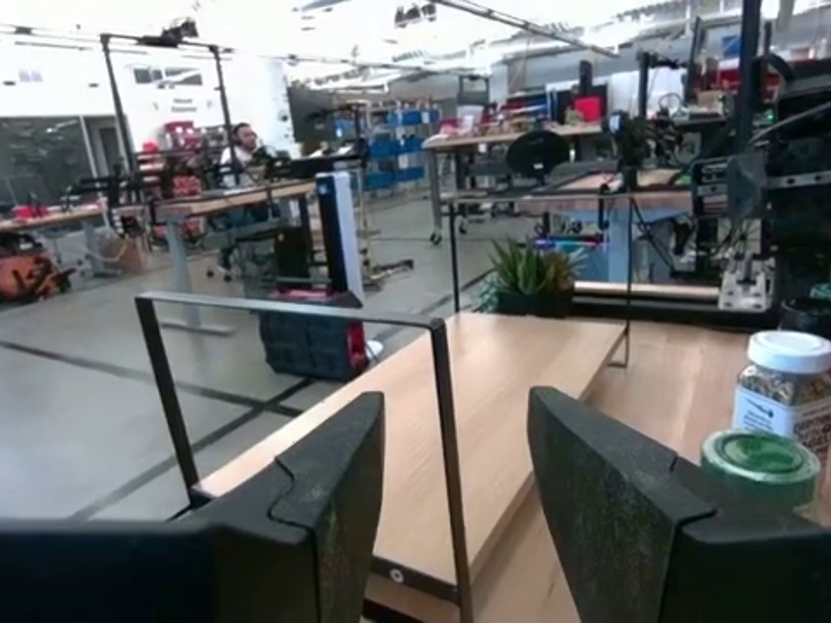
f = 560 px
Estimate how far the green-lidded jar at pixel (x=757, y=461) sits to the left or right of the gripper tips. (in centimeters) 17.0 centimeters to the right, approximately.
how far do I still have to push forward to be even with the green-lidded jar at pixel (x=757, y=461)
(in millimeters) 149 millimeters along the approach axis.
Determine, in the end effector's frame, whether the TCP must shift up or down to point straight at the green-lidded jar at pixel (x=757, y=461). It's down in the gripper's frame.
